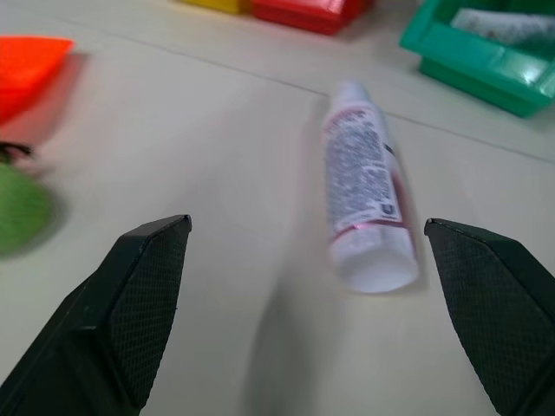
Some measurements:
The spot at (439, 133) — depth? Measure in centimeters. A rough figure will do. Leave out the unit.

25

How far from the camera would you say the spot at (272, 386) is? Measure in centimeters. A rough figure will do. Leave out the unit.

12

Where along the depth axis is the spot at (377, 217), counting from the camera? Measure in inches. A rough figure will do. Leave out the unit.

6

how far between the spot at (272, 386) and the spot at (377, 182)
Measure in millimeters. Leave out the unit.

99

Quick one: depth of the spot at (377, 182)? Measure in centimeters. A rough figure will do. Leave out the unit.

16

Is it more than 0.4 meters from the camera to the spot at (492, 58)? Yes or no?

No

